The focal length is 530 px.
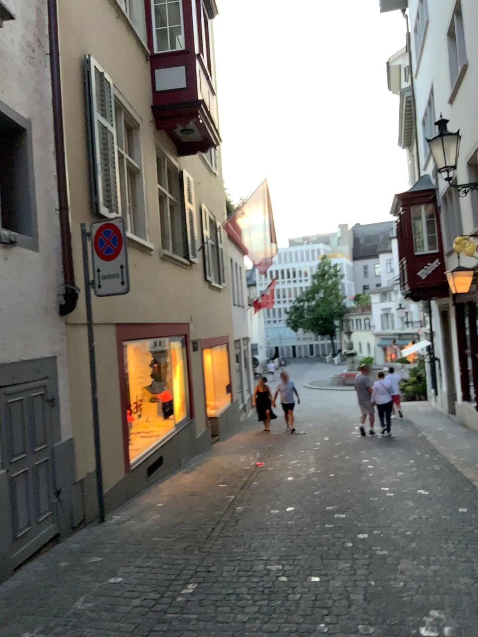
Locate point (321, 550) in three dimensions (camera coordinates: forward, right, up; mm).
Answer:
(4254, 662, -1897)

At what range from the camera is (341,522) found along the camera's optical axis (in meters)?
4.92

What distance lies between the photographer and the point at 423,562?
391 cm

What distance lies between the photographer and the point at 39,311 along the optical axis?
4664 mm

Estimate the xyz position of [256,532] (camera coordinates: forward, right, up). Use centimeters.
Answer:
(481, 17, -199)

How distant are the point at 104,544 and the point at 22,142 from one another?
11.6 ft

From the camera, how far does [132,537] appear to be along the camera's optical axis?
4.91 metres

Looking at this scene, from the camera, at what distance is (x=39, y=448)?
468cm

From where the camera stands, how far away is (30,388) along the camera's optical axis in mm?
4527

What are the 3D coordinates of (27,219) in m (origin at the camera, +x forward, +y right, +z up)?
(4.45, -1.75, 0.77)

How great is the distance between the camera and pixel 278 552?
4.27 m

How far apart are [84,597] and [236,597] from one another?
40.7 inches

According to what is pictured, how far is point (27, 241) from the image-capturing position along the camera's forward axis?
4461 millimetres

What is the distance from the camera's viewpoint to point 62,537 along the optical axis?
4.98m
